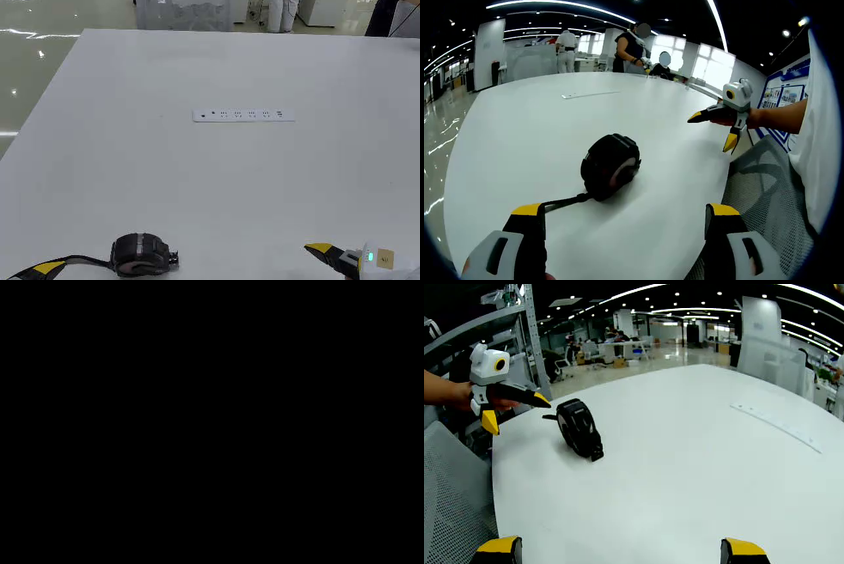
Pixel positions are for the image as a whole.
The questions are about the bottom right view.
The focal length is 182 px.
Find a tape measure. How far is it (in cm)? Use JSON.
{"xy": [578, 428], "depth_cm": 28.8}
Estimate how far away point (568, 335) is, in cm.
493.3
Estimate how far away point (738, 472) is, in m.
0.227
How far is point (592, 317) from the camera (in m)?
5.007
